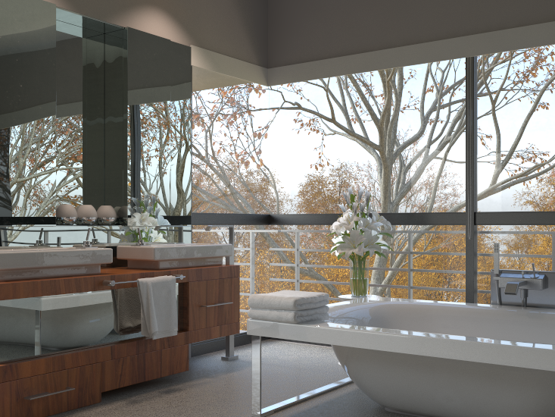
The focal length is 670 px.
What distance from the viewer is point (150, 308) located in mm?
3924

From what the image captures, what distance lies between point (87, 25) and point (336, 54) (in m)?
1.95

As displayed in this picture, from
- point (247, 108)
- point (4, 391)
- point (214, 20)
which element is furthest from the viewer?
point (247, 108)

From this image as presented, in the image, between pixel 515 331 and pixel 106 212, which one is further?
pixel 106 212

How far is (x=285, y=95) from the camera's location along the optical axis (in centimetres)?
861

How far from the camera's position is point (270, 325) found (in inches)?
134

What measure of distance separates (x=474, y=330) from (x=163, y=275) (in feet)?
6.24

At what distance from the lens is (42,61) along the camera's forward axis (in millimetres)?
4022

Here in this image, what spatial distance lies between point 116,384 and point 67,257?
2.59 ft

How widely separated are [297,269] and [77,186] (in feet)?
20.1

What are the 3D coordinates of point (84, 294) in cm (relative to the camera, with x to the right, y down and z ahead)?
(-107, 48, 375)

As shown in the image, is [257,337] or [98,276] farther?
[98,276]

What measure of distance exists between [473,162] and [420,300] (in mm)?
1123

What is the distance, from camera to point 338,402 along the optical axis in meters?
3.72

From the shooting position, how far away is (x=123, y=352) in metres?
3.90

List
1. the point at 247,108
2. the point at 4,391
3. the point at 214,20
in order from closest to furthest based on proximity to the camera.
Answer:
the point at 4,391
the point at 214,20
the point at 247,108

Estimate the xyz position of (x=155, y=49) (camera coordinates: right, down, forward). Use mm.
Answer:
(-848, -1105, 4745)

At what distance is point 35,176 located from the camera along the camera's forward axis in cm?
398

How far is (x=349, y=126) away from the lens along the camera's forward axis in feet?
66.0

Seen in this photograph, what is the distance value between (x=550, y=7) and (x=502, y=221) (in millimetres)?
1454

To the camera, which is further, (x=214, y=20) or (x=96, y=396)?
(x=214, y=20)

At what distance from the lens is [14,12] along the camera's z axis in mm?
3885

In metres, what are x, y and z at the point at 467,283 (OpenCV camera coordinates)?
(1.35, 0.53, 4.73)
